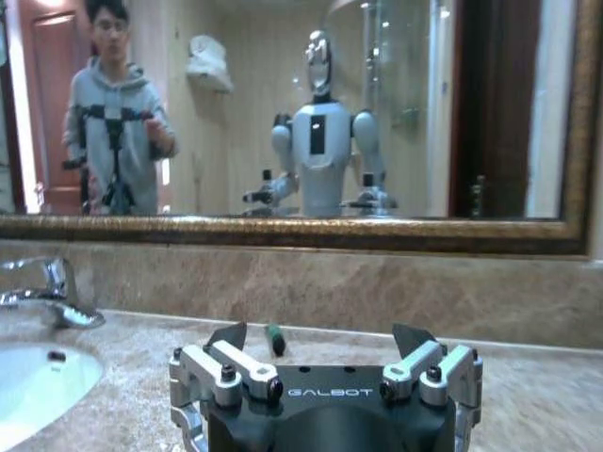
Checking: how far is pixel <546, 318> from my camera right now (meters)? No need to be exact.
~0.6 m
Is distance camera to pixel <152, 267> smaller than 0.39 m?
no
Depth check: which is nearer the camera, pixel <87, 150> or pixel <449, 266>?
pixel <449, 266>
Which is further into the scene, pixel <26, 144> or pixel <122, 170>?
pixel <26, 144>
Depth estimate for pixel <45, 192>, please. I need it in meters. No need to be exact.
~2.2 m
How far are pixel <26, 144> and pixel <45, 192> from each other (meters)? No need to be exact.
~0.3 m
